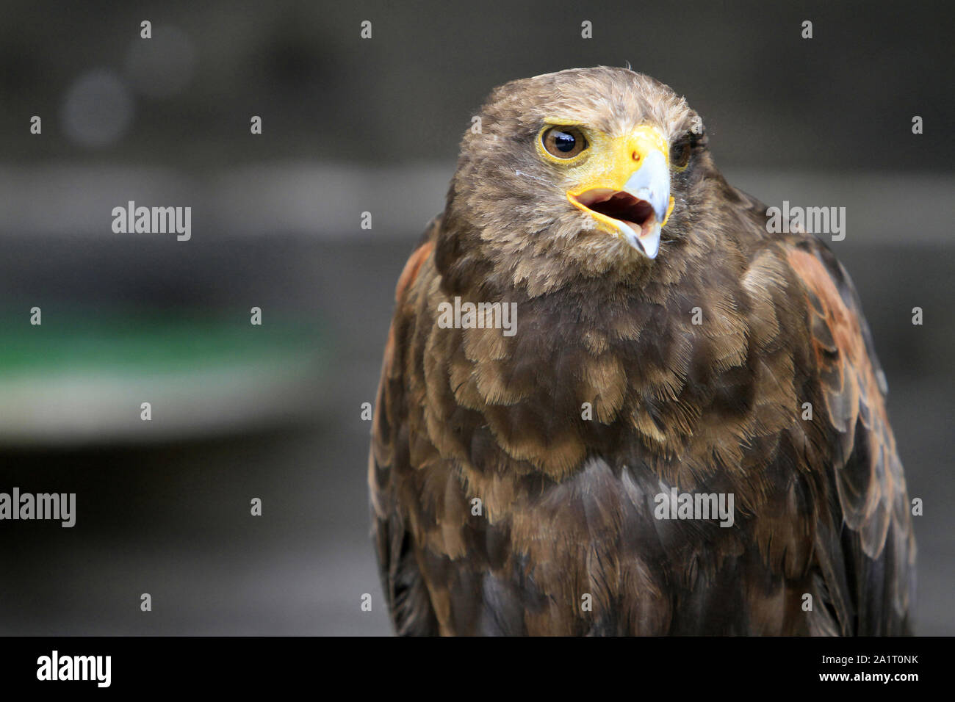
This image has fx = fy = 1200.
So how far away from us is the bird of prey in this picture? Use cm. Close to 31.5 cm.
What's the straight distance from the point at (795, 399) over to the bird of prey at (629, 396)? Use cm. The distance is about 5.0 cm.
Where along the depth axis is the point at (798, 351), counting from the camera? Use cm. Roughly 33.0 cm.
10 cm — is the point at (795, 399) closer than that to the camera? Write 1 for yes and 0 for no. 0
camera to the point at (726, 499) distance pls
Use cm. Approximately 32.9 cm.
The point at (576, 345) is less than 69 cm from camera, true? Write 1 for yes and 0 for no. 1
